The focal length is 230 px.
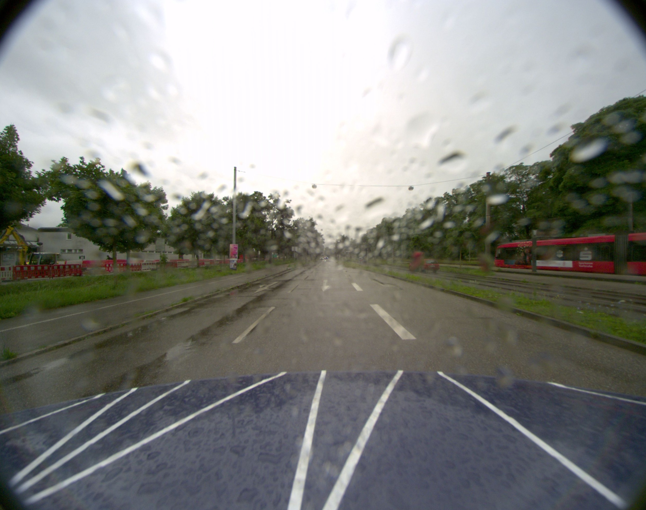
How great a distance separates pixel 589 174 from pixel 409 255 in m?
52.3

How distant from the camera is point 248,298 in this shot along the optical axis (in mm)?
9646

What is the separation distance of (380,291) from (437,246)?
217 ft

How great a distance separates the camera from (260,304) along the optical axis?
329 inches

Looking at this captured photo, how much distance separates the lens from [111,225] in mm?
9243

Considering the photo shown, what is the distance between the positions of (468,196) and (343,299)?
51.6m

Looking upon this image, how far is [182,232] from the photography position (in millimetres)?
28937

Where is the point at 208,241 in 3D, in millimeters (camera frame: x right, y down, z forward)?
(-14411, -2012, 28290)

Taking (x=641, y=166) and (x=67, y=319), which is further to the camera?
(x=641, y=166)

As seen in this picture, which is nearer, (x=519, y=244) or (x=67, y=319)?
(x=67, y=319)

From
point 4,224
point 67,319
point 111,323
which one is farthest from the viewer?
point 4,224

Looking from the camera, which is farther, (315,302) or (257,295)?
(257,295)

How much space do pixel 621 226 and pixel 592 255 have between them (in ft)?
35.9

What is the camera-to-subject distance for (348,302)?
8.14 meters

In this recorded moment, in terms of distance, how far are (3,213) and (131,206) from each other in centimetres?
700

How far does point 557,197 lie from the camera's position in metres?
31.9

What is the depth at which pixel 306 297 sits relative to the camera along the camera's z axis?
938 cm

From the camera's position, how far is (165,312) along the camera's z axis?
23.3ft

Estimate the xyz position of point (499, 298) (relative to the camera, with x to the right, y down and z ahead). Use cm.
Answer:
(601, 141, 780)

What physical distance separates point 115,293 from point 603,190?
141ft

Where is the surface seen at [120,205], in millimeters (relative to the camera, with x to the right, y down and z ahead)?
(-8342, -2114, 9296)

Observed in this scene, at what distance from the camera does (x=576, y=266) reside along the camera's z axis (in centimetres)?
2014

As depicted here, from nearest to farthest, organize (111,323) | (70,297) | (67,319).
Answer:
(111,323)
(67,319)
(70,297)
